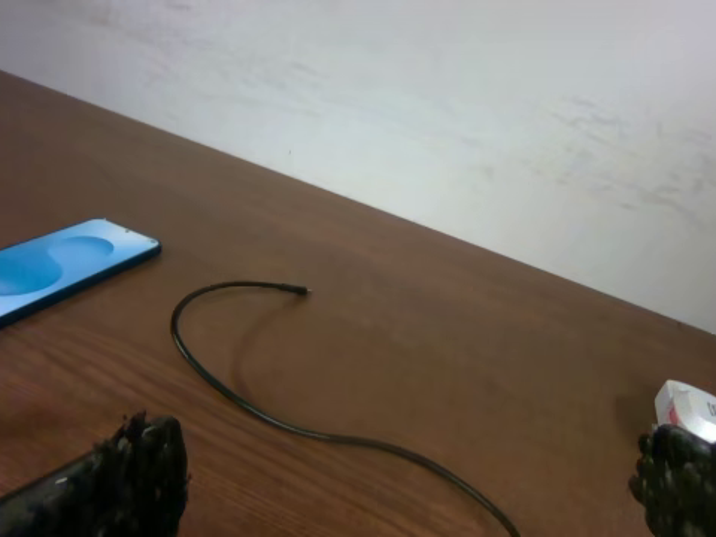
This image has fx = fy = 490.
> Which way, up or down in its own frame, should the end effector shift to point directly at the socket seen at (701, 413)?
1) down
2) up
1
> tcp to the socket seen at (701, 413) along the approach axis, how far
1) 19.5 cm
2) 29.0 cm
1
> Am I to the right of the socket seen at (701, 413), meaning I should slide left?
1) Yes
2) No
2
